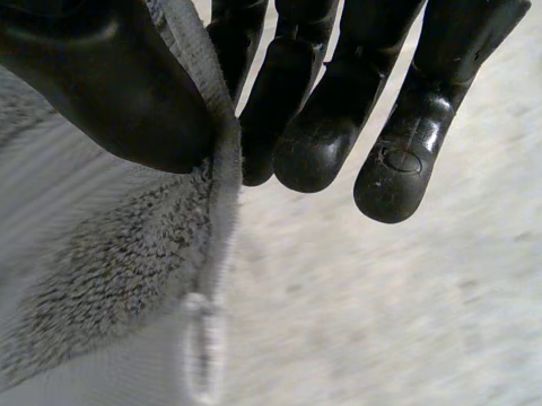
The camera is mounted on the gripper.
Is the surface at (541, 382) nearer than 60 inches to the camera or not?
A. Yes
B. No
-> A. Yes
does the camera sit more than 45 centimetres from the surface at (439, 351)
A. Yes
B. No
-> A. Yes
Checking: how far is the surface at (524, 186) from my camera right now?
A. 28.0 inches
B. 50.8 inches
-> A. 28.0 inches
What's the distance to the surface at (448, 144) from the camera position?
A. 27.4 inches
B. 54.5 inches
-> A. 27.4 inches
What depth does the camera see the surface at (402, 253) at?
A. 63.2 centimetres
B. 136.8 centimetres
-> A. 63.2 centimetres
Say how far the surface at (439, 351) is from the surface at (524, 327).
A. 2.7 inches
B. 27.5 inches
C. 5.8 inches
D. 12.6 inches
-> C. 5.8 inches
